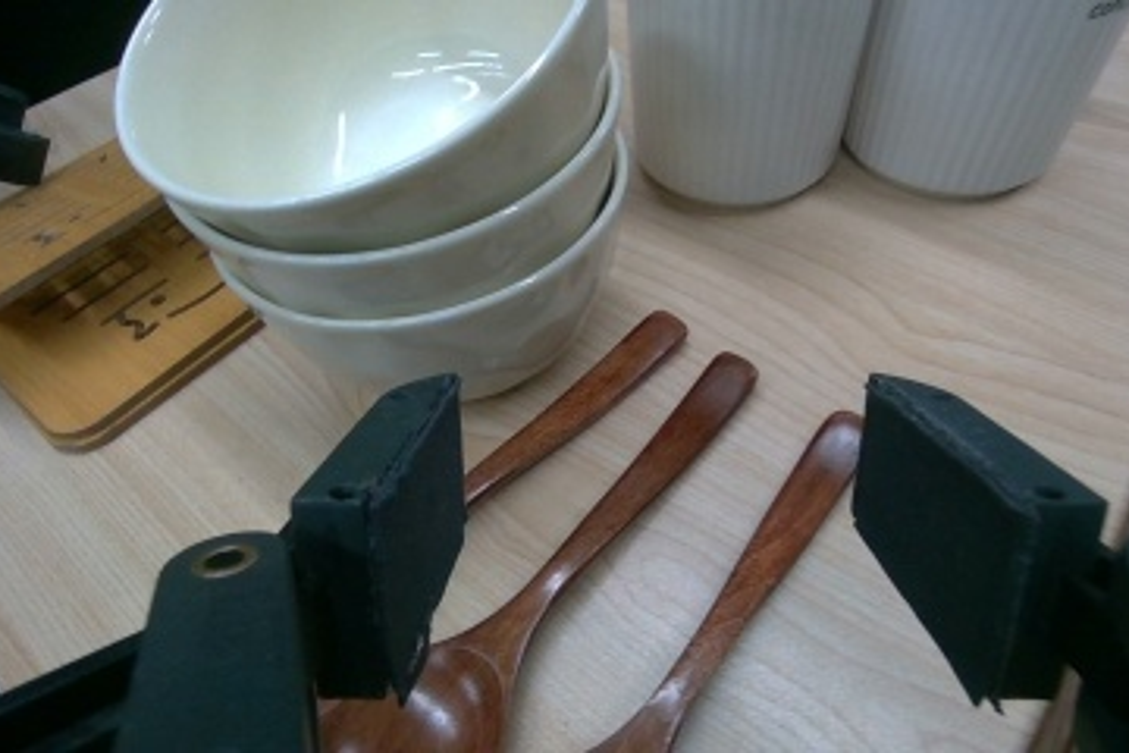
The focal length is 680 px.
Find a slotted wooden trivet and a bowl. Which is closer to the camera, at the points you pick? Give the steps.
Slotted wooden trivet: pixel (89, 305), depth ≈ 25.9 cm
Bowl: pixel (340, 123), depth ≈ 21.8 cm
Depths: 21.8 < 25.9
Answer: bowl
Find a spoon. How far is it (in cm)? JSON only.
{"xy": [450, 716], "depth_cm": 15.5}
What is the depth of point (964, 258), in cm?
24.8
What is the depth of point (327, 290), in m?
0.149
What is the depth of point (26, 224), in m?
0.271
